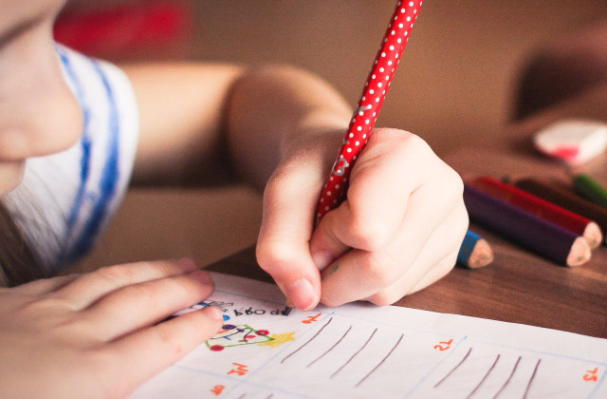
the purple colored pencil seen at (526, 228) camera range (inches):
12.6
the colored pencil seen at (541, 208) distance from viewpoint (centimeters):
32.5
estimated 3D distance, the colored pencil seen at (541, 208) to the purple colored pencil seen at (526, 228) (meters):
0.011
